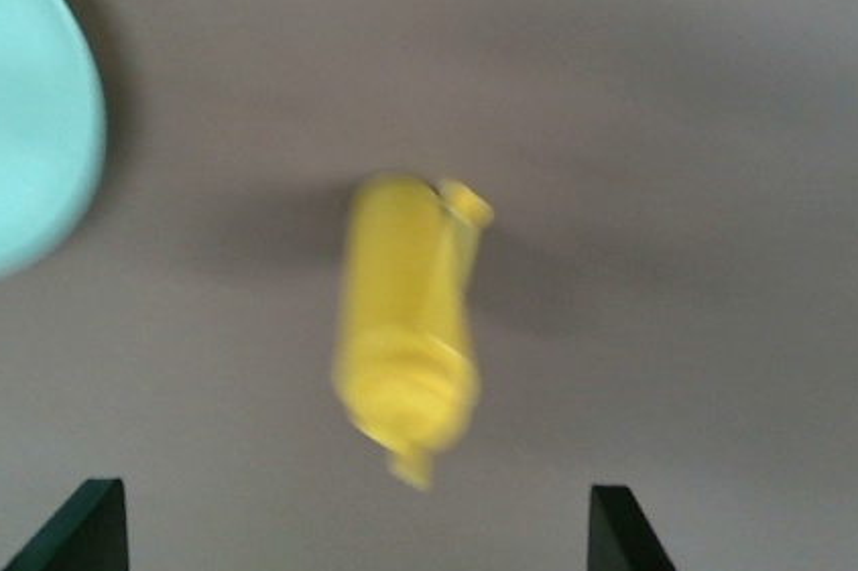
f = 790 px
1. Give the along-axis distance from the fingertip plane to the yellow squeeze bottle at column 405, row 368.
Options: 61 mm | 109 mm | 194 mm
109 mm
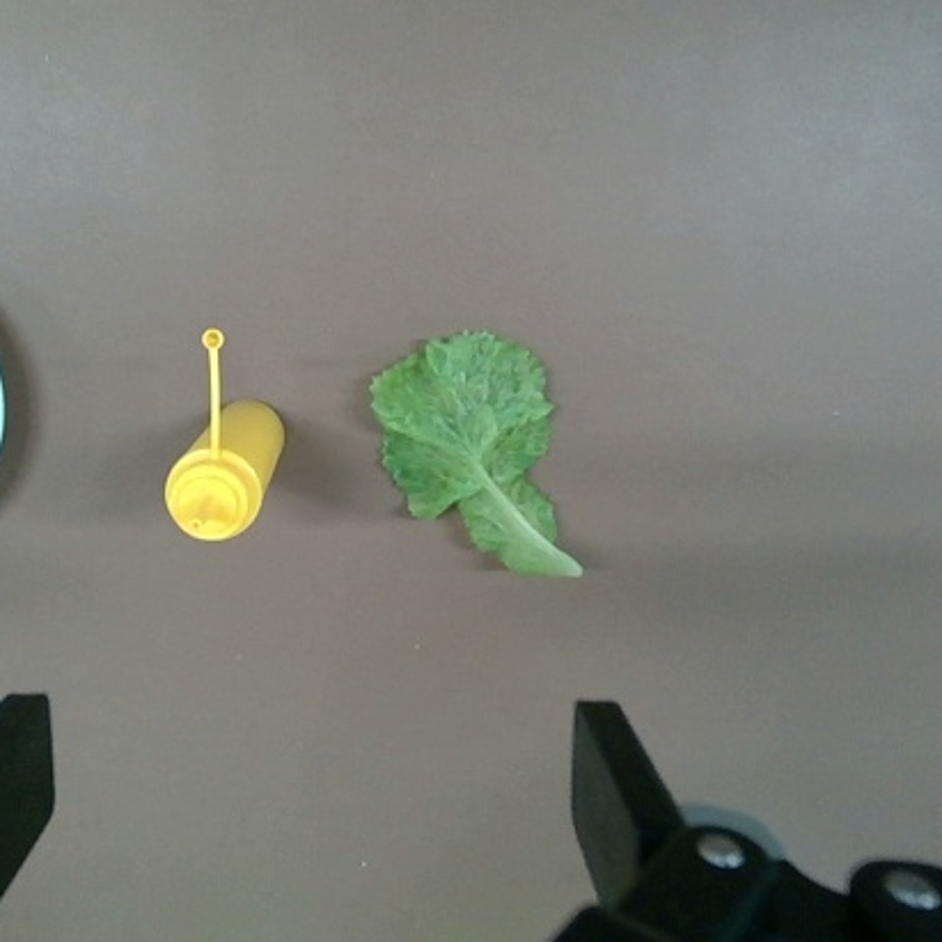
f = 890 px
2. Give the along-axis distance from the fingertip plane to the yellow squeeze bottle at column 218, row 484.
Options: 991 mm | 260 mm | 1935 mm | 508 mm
260 mm
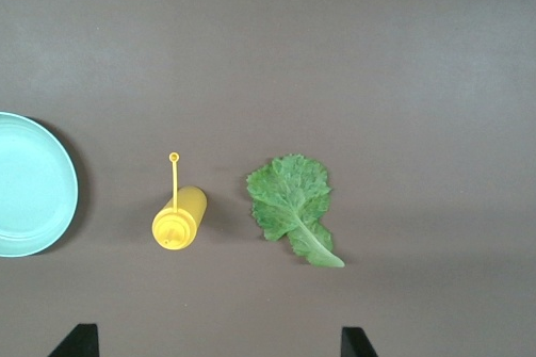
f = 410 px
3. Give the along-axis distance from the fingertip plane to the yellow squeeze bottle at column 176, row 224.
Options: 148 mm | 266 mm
266 mm
